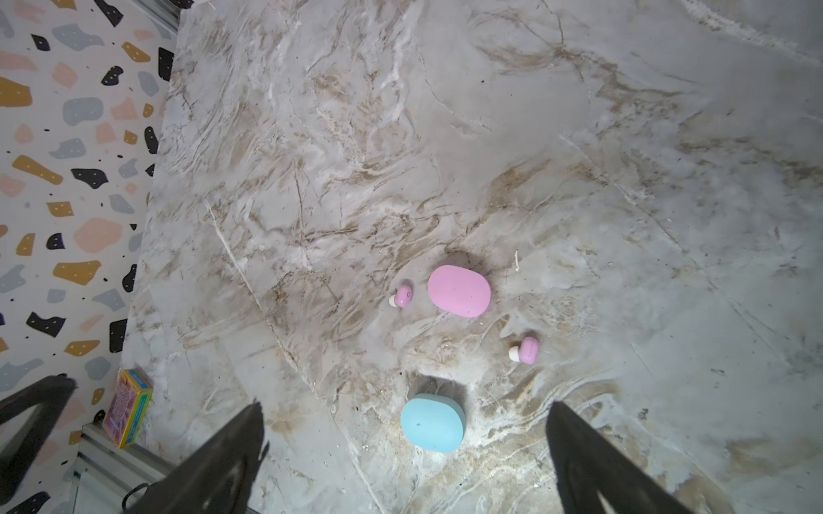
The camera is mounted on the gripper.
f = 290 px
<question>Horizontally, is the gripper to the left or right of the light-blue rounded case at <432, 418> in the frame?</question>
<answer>left</answer>
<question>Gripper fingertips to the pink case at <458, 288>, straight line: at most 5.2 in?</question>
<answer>Nope.</answer>
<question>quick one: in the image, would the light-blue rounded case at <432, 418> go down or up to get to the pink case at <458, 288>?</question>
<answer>up</answer>
